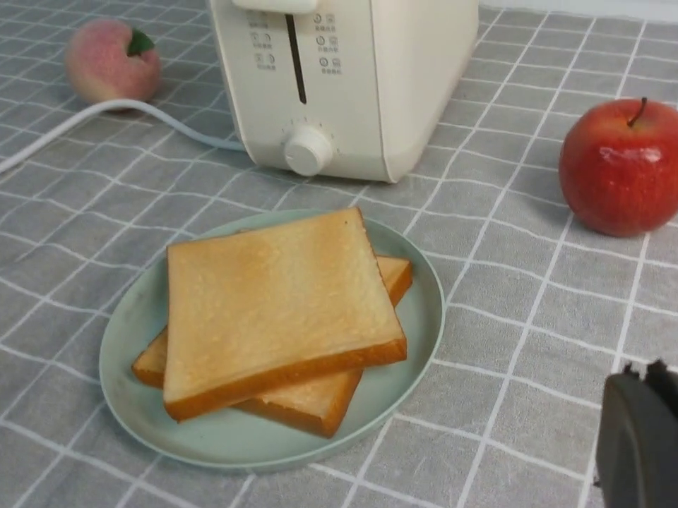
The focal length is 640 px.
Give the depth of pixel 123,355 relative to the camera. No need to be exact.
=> 360 mm, roughly.
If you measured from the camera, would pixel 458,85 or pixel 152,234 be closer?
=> Pixel 152,234, by the look of it.
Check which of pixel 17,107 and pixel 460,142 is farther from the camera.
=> Pixel 17,107 sits farther back.
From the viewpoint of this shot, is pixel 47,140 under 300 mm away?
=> Nope.
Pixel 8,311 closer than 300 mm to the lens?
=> Nope.
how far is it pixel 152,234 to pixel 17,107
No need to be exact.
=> About 294 mm.
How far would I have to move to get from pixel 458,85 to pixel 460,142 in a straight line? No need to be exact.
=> Roughly 98 mm in a straight line.
